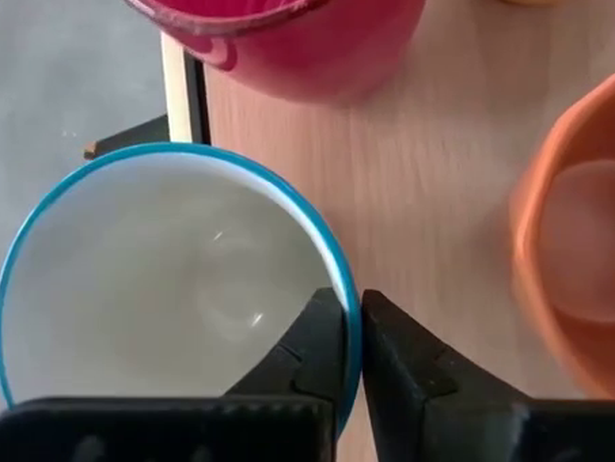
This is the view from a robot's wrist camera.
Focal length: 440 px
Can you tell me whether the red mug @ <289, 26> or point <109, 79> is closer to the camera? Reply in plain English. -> Pretty sure it's the red mug @ <289, 26>.
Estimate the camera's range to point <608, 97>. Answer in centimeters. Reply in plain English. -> Close to 8.3 centimetres.
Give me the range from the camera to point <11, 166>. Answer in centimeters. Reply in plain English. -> About 134.0 centimetres from the camera.
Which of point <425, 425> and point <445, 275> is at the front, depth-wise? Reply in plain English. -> Going with point <425, 425>.
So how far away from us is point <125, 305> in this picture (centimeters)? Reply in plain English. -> Roughly 13.3 centimetres from the viewpoint.
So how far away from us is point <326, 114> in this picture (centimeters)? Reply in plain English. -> The depth is 19.5 centimetres.
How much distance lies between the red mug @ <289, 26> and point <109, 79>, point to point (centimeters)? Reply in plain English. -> Around 133.5 centimetres.
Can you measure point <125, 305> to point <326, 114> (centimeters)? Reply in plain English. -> That's roughly 11.5 centimetres.
